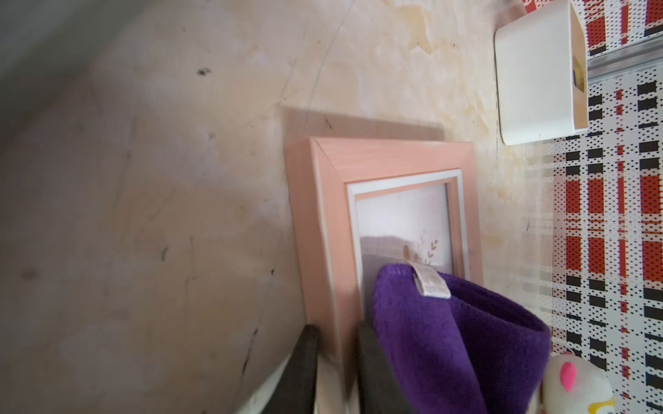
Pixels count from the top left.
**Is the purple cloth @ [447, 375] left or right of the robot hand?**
Right.

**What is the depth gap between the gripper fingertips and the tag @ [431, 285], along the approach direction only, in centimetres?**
2.4 cm.

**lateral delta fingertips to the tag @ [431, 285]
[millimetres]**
Right 49 mm.

